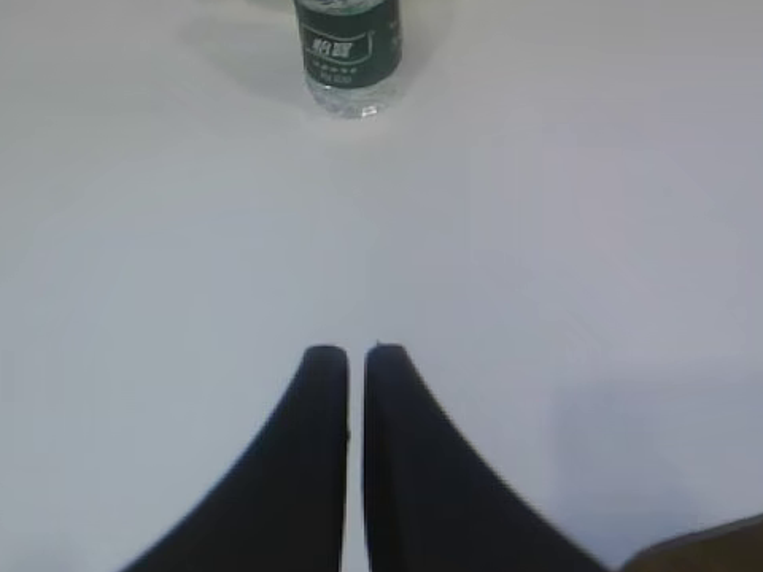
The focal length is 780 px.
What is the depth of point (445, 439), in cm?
9.0
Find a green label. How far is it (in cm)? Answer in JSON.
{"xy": [350, 50], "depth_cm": 42.9}
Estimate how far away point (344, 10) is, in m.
0.409
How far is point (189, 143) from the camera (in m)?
0.472
